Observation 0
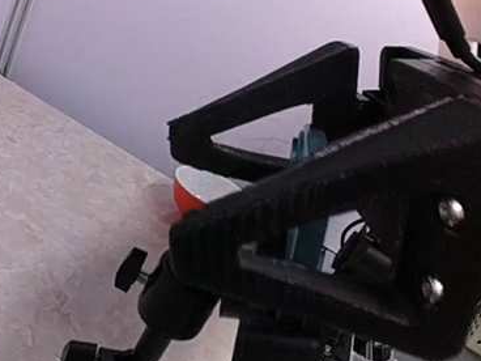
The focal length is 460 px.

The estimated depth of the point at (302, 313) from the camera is 107 mm.
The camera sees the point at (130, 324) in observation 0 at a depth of 420 mm.
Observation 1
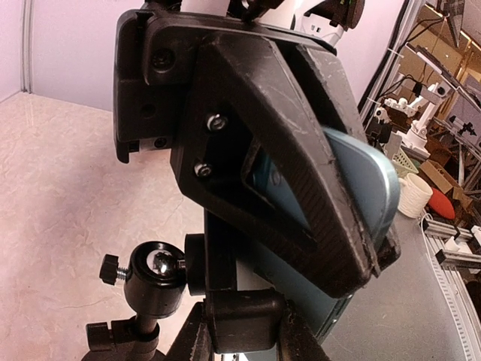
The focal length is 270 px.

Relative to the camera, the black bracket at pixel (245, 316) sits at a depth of 72 mm.
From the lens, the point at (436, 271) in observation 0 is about 102 mm away.
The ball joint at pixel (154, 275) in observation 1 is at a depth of 115 mm.
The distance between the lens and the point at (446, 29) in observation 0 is 125 mm.
